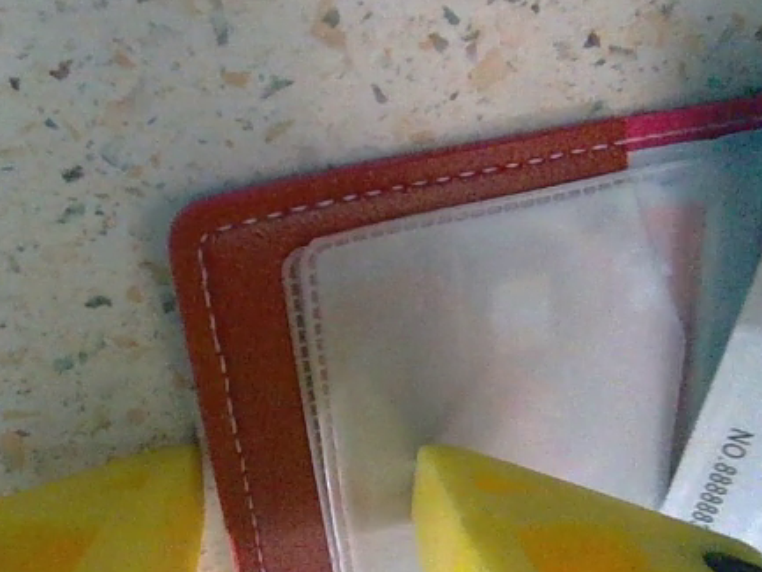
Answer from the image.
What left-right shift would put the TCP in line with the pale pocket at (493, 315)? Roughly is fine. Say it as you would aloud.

Right by one inch.

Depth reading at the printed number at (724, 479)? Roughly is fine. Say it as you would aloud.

Four inches.

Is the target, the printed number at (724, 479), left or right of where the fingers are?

Right.

